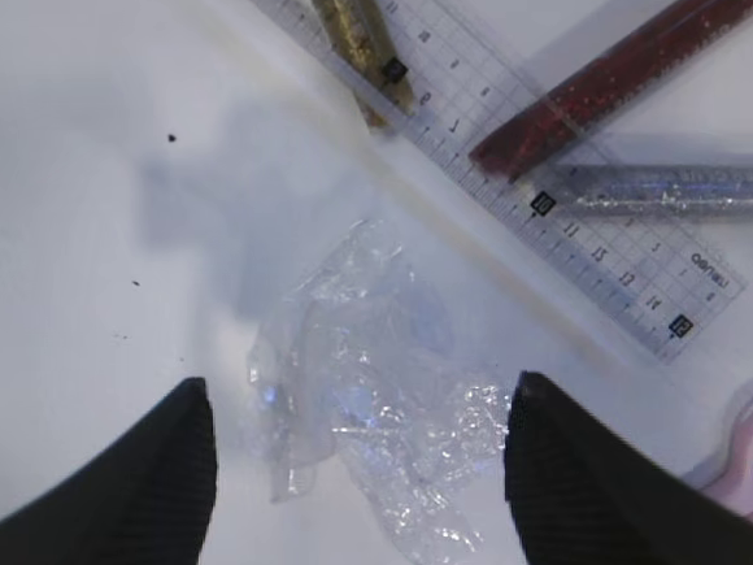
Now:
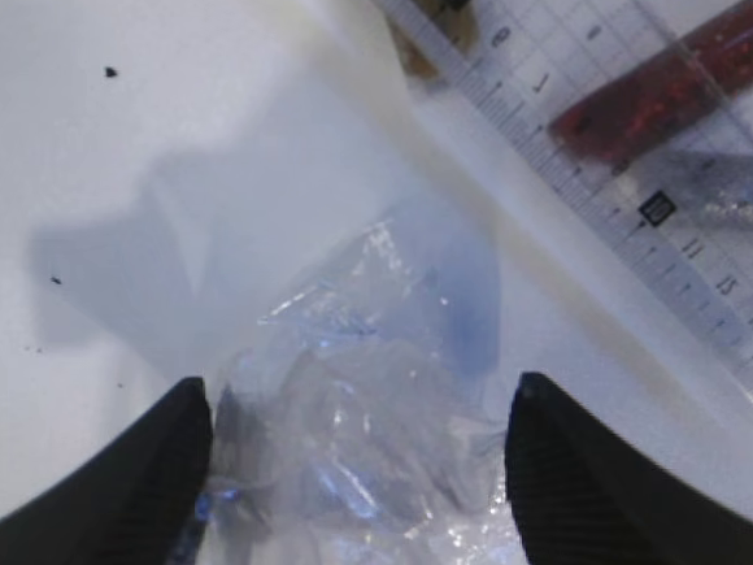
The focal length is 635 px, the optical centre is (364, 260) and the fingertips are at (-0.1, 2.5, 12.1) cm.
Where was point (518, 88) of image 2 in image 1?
[440, 130]
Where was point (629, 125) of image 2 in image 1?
[516, 149]
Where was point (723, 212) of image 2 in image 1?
[590, 203]
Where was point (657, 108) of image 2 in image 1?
[534, 137]
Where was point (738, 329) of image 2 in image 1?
[612, 285]
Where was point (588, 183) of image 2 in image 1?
[494, 189]
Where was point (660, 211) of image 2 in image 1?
[545, 205]
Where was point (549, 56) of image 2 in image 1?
[458, 108]
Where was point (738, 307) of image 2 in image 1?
[609, 269]
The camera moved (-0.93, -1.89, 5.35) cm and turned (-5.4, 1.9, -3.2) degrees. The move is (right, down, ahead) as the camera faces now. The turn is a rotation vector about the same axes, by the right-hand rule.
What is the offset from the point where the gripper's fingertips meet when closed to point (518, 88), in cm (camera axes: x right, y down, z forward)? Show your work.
Match in image 1: (440, 130)
Lens distortion: small
Corrected for the turn = (440, 130) rotated by (5.4, -1.9, 3.2) degrees = (429, 71)
Parallax in x = 429 − 518 = -89 px
Pixels from centre = 429 − 364 = 65 px
Depth = (focal length × move right − pixels from centre × move ahead) ÷ parallax = (635 × (-0.93) − 65 × 5.35) ÷ (-89) = (-590.55 − 347.75) ÷ (-89) = -938.3 ÷ (-89) = 10.5 cm
Right of the camera = (x − centre x) × depth ÷ focal length = (518 − 364) × 10.5 ÷ 635 = 2.5 cm
Down from the camera = (y − centre y) × depth ÷ focal length = (88 − 260) × 10.5 ÷ 635 = -2.8 cm
Offset = (right, down, depth) − fingertips = (2.5, -2.8, 10.5) − (-0.1, 2.5, 12.1) = (2.6, -5.3, -1.6) cm
Between the fingers? no
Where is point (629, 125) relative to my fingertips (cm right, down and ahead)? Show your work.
Match in image 1: (516, 149)
Lens distortion: small
Corrected for the turn = (516, 149) rotated by (5.4, -1.9, 3.2) degrees = (504, 96)
Parallax in x = 504 − 629 = -125 px
Pixels from centre = 504 − 364 = 140 px
Depth = (focal length × move right − pixels from centre × move ahead) ÷ parallax = (635 × (-0.93) − 140 × 5.35) ÷ (-125) = (-590.55 − 749) ÷ (-125) = -1339.55 ÷ (-125) = 10.7 cm
Right of the camera = (x − centre x) × depth ÷ focal length = (629 − 364) × 10.7 ÷ 635 = 4.5 cm
Down from the camera = (y − centre y) × depth ÷ focal length = (125 − 260) × 10.7 ÷ 635 = -2.3 cm
Offset = (right, down, depth) − fingertips = (4.5, -2.3, 10.7) − (-0.1, 2.5, 12.1) = (4.6, -4.8, -1.4) cm
Between the fingers? no
